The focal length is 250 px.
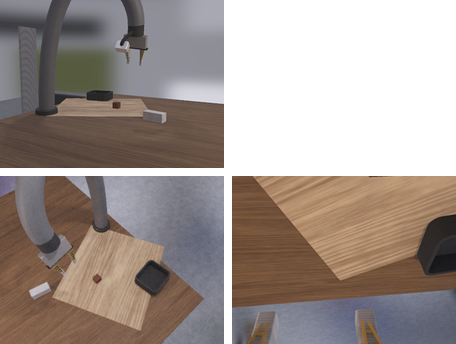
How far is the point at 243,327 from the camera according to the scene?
102.17 inches

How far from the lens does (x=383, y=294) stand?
594 millimetres

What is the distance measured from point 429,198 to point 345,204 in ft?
0.398

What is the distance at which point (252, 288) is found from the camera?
47.9cm

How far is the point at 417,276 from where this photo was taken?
549mm

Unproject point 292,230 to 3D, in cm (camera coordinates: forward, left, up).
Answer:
(37.0, 7.7, 4.4)

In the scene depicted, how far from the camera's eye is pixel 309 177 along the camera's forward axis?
11.88 inches

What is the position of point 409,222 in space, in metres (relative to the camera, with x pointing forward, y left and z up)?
(0.400, -0.102, 0.059)

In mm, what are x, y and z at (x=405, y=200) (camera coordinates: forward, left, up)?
(360, -86, 84)

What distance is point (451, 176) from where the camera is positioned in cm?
33.9

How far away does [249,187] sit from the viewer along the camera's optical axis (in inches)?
11.75

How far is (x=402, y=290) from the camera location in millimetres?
593

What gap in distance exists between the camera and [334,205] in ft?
1.127

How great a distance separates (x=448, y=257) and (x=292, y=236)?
296mm
